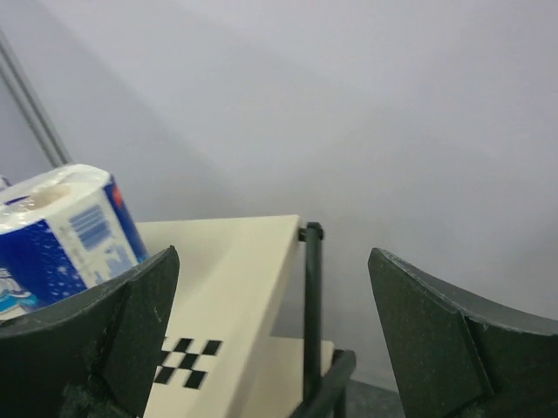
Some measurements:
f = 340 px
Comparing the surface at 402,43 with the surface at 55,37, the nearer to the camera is the surface at 402,43.
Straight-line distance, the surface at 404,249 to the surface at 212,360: three hundred forty-one millimetres.
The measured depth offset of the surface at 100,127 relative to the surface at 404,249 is one hundred thirty-eight millimetres.
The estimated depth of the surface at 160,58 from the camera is four hundred ninety-one millimetres.
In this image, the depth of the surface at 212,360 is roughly two hundred twenty-eight millimetres.
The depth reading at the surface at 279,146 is four hundred eighty-four millimetres.
